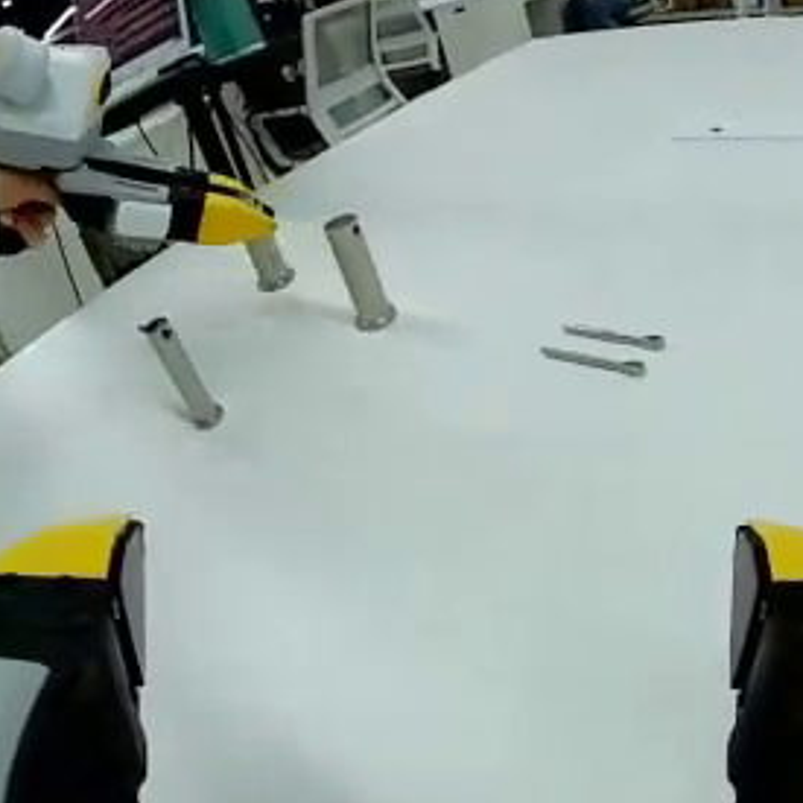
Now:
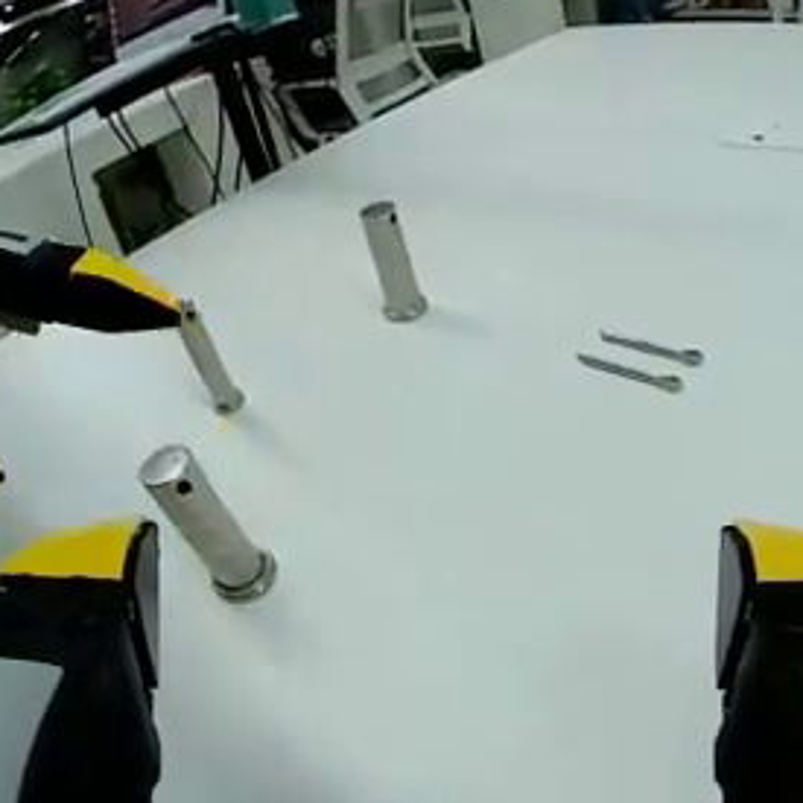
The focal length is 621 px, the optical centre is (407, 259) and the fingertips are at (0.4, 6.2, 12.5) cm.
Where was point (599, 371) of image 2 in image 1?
[563, 362]
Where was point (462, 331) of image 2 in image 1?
[432, 336]
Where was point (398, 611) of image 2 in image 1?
[375, 608]
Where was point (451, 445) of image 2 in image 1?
[422, 444]
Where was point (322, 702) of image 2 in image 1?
[306, 698]
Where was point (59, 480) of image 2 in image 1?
[44, 503]
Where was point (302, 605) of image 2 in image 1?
[283, 610]
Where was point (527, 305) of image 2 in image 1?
[494, 307]
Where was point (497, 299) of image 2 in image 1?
[466, 303]
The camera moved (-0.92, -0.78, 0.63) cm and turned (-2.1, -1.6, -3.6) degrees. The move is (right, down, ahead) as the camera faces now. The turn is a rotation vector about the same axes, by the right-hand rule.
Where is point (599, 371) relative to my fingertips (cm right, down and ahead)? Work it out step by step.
Same point in image 1: (563, 362)
Lens distortion: too large to triangulate
Depth by eye ≈ 26.5 cm
Right of the camera ≈ 8.6 cm
Down from the camera ≈ 5.0 cm
From the fingertips = (right, down, depth) - fingertips = (8.6, 5.0, 26.5) - (0.4, 6.2, 12.5) = (8.2, -1.2, 14.0) cm
Is that point where the fingertips would close? no
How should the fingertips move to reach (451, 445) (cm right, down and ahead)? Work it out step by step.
Same point in image 1: (422, 444)
Lens distortion: small
With the camera's turn undone = (422, 444) rotated by (2.1, 1.6, 3.6) degrees = (428, 421)
Parallax in y = 421 - 445 = -24 px
Pixels from centre = 421 - 259 = 162 px
Depth = (focal length * move down - pixels from centre * move ahead) / parallax = (621 * (-0.78) - 162 * 0.63) / (-24) = (-484.38 - 102.06) / (-24) = -586.44 / (-24) = 24.4 cm
Right of the camera ≈ 1.8 cm
Down from the camera ≈ 7.6 cm
From the fingertips = (right, down, depth) - fingertips = (1.8, 7.6, 24.4) - (0.4, 6.2, 12.5) = (1.4, 1.4, 11.9) cm
Is that point where the fingertips would close? no
